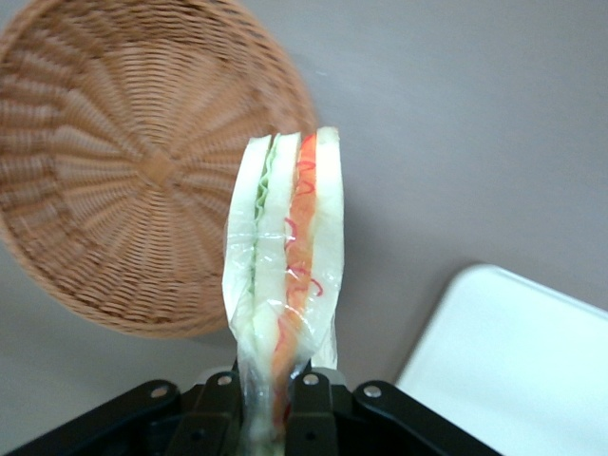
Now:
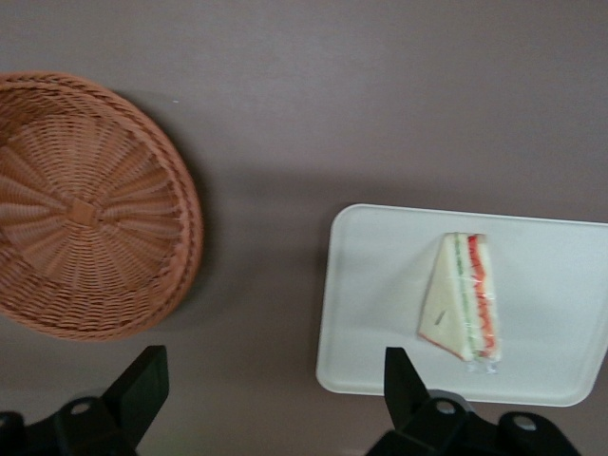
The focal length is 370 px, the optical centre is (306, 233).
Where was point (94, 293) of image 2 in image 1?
[131, 268]
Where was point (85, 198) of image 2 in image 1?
[170, 152]
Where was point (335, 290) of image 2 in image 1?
[423, 360]
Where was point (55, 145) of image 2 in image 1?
[158, 77]
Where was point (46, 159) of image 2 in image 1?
[140, 89]
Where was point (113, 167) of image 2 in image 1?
[218, 126]
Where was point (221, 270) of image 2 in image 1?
hidden
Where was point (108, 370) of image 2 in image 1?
[109, 364]
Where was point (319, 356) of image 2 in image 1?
hidden
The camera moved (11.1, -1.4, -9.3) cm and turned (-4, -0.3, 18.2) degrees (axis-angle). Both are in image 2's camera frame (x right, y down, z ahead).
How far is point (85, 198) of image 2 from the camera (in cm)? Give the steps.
Same point in image 1: (170, 152)
Lens distortion: small
With the camera's turn undone = (170, 152) rotated by (4, 0.3, -18.2) degrees = (148, 172)
Shift in x = 148 - 85 = 63 px
Pixels from centre = 148 - 306 = -158 px
Depth = (focal length * move right - pixels from centre * move ahead) / shift = (370 * 11.1 - (-158) * (-9.3)) / 63 = (4107 - 1469.4) / 63 = 2637.6 / 63 = 41.9 cm
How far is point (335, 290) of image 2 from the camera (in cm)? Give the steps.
Same point in image 1: (423, 360)
Lens distortion: small
With the camera's turn undone = (423, 360) rotated by (4, 0.3, -18.2) degrees = (452, 290)
Shift in x = 452 - 335 = 117 px
Pixels from centre = 452 - 306 = 146 px
Depth = (focal length * move right - pixels from centre * move ahead) / shift = (370 * 11.1 - 146 * (-9.3)) / 117 = (4107 - (-1357.8)) / 117 = 5464.8 / 117 = 46.7 cm
